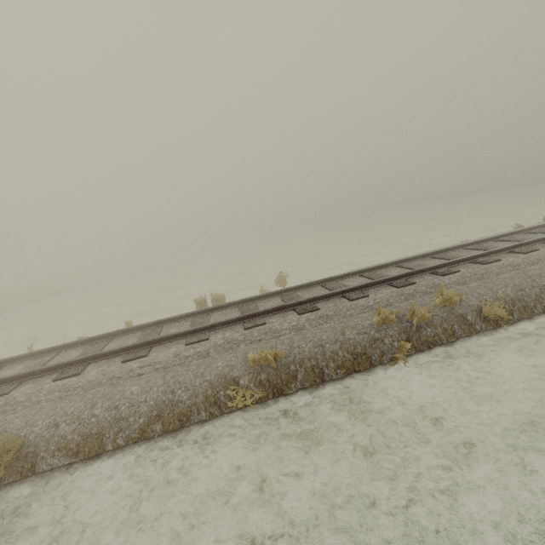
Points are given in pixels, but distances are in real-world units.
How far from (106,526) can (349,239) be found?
27196mm

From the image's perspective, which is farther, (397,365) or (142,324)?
(142,324)

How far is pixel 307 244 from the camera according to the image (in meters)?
30.0

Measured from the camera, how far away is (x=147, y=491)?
423 centimetres

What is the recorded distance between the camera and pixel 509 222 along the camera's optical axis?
19812 millimetres

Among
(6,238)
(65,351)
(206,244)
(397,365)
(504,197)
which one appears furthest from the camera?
(206,244)

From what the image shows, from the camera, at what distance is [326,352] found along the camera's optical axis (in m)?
5.41

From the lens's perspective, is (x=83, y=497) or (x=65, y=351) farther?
(x=65, y=351)

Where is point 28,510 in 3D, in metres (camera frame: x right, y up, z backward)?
(-3.70, -3.61, -4.13)

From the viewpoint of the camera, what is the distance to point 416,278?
7805 mm

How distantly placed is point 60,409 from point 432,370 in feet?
23.5

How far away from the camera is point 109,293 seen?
907 inches

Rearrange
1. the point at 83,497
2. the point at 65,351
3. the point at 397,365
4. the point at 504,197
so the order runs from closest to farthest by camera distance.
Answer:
the point at 83,497 → the point at 397,365 → the point at 65,351 → the point at 504,197

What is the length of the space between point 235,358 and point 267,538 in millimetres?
2821

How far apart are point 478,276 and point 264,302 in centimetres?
593

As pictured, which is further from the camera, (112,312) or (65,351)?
(112,312)

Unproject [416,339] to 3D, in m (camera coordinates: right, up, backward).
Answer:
(2.98, -1.38, -5.63)

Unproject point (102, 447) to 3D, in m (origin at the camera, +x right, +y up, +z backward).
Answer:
(-2.84, -2.93, -4.56)

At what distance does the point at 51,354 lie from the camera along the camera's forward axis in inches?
295

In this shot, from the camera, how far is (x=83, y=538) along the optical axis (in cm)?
380

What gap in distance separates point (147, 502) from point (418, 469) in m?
4.00

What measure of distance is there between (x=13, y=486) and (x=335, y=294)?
716 centimetres
